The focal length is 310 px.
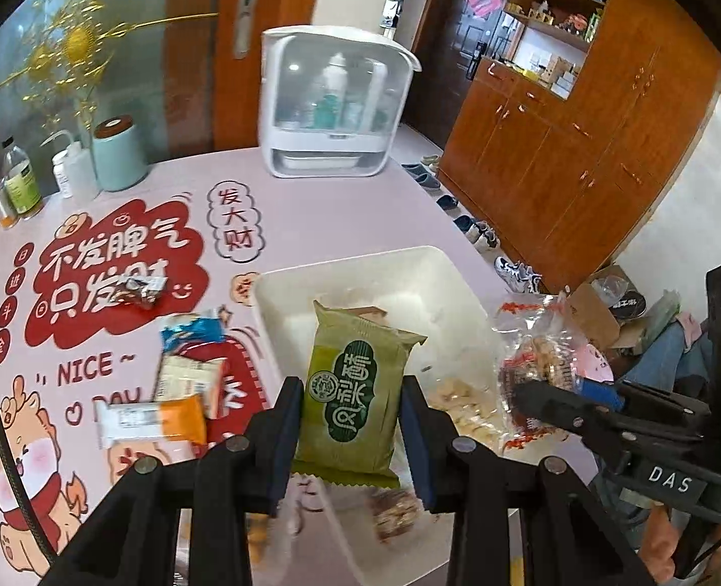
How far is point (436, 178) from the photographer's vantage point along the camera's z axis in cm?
226.3

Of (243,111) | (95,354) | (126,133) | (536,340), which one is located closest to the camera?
(536,340)

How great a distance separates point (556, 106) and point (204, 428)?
196.1 centimetres

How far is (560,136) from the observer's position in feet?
4.211

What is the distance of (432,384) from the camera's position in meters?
0.362

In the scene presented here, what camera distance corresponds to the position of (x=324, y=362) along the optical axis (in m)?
0.109

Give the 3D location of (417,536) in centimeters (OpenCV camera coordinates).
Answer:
(6.1, 24.1, 23.7)

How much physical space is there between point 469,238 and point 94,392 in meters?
1.921

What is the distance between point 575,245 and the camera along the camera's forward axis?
1.395 m

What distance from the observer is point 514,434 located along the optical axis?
0.136m

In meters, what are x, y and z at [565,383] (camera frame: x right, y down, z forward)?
(0.113, 0.048, 0.139)

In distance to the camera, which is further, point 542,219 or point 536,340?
point 542,219

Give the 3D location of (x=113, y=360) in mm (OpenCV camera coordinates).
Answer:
(-294, 77, 280)

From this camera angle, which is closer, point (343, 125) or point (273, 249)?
point (273, 249)

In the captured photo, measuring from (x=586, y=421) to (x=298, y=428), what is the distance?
11.9 cm

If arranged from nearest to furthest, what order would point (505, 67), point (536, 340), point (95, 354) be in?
1. point (536, 340)
2. point (95, 354)
3. point (505, 67)

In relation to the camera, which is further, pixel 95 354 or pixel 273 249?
pixel 273 249

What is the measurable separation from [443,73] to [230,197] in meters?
2.857

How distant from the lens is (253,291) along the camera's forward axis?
287 mm

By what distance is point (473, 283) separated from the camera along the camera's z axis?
0.497m

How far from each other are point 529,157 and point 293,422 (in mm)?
1932

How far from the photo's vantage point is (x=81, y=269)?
336 millimetres

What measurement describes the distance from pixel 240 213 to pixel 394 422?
18.23 inches
